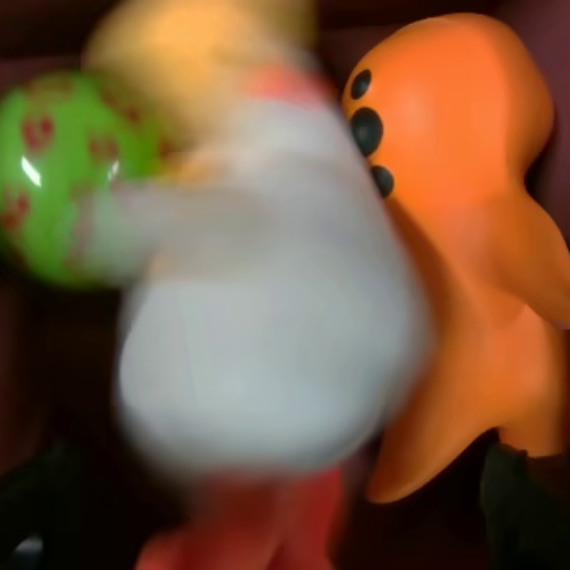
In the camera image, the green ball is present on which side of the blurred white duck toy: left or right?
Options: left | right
left
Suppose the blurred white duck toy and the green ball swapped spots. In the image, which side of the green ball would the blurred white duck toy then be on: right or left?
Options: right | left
left
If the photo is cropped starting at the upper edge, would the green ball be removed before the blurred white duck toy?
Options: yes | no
yes
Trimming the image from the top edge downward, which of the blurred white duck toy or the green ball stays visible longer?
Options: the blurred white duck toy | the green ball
the blurred white duck toy
